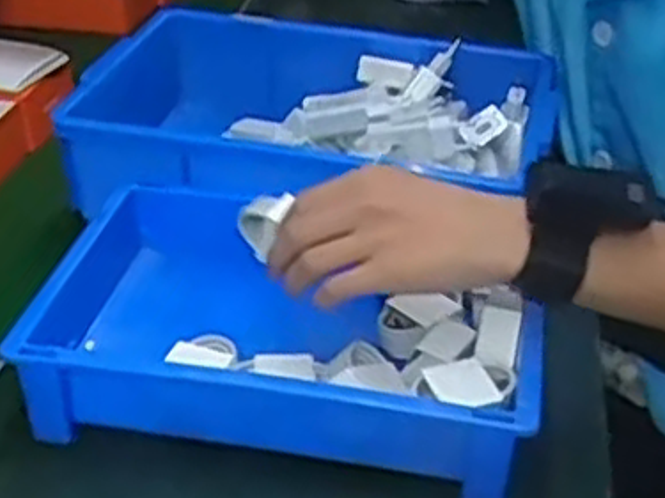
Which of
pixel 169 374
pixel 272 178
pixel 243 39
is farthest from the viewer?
pixel 243 39

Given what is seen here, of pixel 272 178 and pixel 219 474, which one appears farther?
pixel 272 178

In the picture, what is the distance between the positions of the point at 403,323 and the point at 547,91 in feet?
1.007

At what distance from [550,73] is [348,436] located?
0.433 metres

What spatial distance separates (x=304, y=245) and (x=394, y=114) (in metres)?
0.258

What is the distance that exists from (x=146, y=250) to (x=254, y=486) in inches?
9.58

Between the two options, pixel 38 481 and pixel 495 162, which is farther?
pixel 495 162

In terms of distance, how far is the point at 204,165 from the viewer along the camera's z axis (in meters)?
0.801

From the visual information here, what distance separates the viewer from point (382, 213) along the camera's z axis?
24.06 inches

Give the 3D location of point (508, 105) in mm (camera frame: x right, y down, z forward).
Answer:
(155, -127, 932)

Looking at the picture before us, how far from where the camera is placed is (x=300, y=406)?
606 millimetres

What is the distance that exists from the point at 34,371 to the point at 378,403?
203 mm

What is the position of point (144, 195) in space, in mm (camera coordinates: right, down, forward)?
(-140, -40, 791)

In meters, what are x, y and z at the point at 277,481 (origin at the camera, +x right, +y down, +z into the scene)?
(-0.032, 0.137, 0.632)

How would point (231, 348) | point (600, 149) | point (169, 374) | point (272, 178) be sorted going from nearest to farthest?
point (169, 374)
point (231, 348)
point (272, 178)
point (600, 149)

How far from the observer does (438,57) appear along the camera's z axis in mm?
896

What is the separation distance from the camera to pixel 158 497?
0.621m

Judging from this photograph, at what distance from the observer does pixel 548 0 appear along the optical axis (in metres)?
0.903

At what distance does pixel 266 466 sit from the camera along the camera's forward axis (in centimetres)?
63.7

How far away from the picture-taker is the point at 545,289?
0.622m

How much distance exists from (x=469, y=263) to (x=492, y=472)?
0.390 feet

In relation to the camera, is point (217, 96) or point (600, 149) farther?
point (217, 96)

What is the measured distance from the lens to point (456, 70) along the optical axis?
0.915m
